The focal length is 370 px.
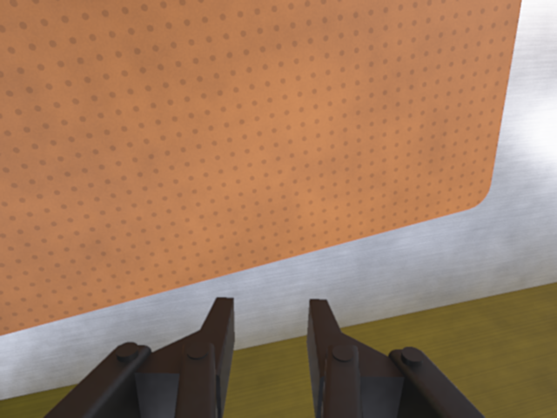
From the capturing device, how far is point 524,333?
23.30 inches

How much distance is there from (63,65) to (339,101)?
0.14 metres

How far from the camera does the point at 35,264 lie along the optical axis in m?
0.21

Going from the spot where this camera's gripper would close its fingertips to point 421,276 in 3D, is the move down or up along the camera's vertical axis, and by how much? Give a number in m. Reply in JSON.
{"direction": "down", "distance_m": 0.023}

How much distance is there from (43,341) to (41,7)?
0.20 metres

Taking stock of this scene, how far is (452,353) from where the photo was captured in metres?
0.56

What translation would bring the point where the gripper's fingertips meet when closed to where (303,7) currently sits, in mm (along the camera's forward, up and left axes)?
(81, 133, -15)

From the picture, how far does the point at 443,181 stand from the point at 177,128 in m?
0.18

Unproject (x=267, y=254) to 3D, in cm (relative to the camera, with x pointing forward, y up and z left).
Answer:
(25.1, -3.1, 0.7)

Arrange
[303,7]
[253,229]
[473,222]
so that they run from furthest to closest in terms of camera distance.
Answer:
[473,222] > [253,229] > [303,7]

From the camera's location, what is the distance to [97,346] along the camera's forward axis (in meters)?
0.25

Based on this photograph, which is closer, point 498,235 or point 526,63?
point 526,63

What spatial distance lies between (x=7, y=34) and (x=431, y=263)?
0.30 meters

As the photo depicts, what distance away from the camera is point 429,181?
10.16 inches

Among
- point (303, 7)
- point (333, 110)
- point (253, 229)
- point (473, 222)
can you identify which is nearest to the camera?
point (303, 7)

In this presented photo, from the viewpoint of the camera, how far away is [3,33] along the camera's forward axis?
161 mm

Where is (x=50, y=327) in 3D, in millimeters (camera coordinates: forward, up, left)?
(235, -75, 144)

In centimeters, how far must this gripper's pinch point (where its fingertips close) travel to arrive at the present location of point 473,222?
23.8

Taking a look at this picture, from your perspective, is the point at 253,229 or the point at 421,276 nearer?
the point at 253,229

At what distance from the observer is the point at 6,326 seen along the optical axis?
0.741 ft

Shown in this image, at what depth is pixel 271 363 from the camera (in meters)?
0.55

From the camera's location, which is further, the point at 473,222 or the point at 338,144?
the point at 473,222

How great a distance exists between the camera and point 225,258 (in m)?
0.24

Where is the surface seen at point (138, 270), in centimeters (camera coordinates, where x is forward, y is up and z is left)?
(23.1, -3.8, 8.7)

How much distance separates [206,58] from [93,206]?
0.332 feet

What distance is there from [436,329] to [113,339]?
518mm
